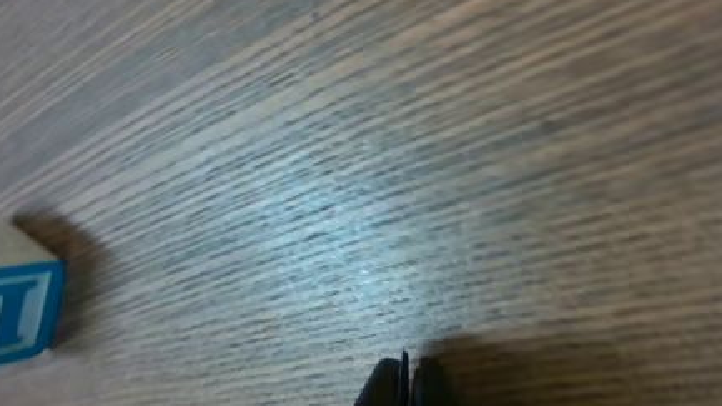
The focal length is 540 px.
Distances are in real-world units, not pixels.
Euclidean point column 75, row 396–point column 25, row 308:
0.028 metres
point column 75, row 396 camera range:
0.155 metres
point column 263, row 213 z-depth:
0.117 metres
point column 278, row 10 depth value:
0.112 metres
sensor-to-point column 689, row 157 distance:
0.074 metres
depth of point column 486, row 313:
0.092 metres
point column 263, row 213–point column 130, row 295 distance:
0.048 metres
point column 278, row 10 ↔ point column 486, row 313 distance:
0.073 metres
